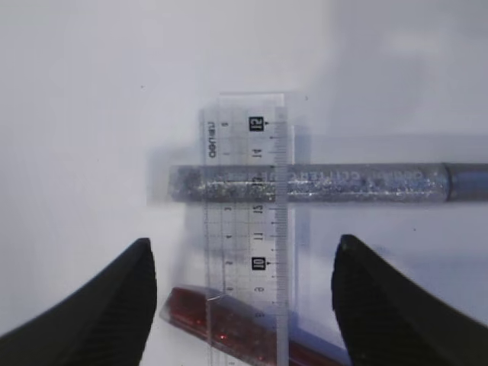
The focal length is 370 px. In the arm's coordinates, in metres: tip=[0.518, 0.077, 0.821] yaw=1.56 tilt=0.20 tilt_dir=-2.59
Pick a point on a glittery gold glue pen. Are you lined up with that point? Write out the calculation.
Glittery gold glue pen: at (305, 184)
Spot straight below the gripper: (244, 228)
Error right in the picture ≈ 0.022 m
Error up in the picture ≈ 0.016 m
Picture right, in the arm's axes = (cos(yaw), sin(yaw)) = (cos(1.56), sin(1.56)) = (0.011, 1.000)
Picture up, in the arm's axes = (-sin(yaw), cos(yaw)) = (-1.000, 0.011)
Move = error right × picture right + error up × picture up = 0.022 × (0.011, 1.000) + 0.016 × (-1.000, 0.011) = (-0.016, 0.022) m
Target = tip + move = (0.518, 0.077) + (-0.016, 0.022) = (0.502, 0.099) m
Distance to move = √((-0.016)² + 0.022²) = 0.027 m
Lined up (within 0.02 m)? 0.027 ≥ 0.02, so no
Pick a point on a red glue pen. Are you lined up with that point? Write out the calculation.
Red glue pen: at (237, 332)
Spot straight below the gripper: (244, 228)
Error right in the picture ≈ -0.003 m
Error up in the picture ≈ -0.043 m
Picture right, in the arm's axes = (cos(yaw), sin(yaw)) = (cos(1.56), sin(1.56)) = (0.011, 1.000)
Picture up, in the arm's axes = (-sin(yaw), cos(yaw)) = (-1.000, 0.011)
Move = error right × picture right + error up × picture up = -0.003 × (0.011, 1.000) + (-0.043) × (-1.000, 0.011) = (0.043, -0.003) m
Target = tip + move = (0.518, 0.077) + (0.043, -0.003) = (0.561, 0.074) m
Distance to move = √(0.043² + (-0.003)²) = 0.043 m
Lined up (within 0.02 m)? 0.043 ≥ 0.02, so no
